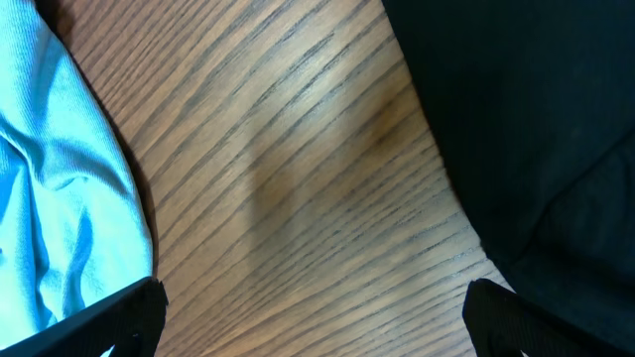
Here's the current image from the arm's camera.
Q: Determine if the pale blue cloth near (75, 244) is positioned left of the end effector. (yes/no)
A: Yes
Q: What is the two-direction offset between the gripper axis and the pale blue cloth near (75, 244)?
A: It's 13.7 cm left and 4.0 cm down in the gripper's frame.
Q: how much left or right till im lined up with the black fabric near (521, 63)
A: Around 8.2 cm right.
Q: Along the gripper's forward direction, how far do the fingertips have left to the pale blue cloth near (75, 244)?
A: 7.7 cm more.
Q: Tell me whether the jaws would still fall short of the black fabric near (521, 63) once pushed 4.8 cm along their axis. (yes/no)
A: Yes
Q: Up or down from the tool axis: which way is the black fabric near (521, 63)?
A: In the gripper frame, the vertical direction toward the black fabric near (521, 63) is up.
